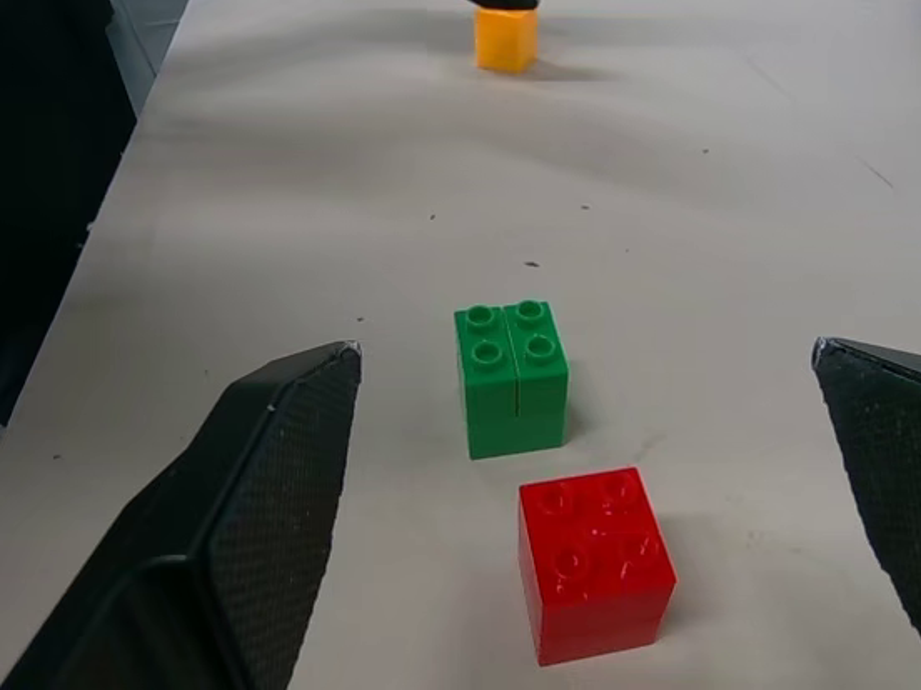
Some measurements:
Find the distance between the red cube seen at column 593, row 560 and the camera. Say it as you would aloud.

fourteen centimetres

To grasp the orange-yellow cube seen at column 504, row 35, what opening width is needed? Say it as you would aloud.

four centimetres

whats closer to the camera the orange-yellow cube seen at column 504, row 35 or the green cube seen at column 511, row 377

the green cube

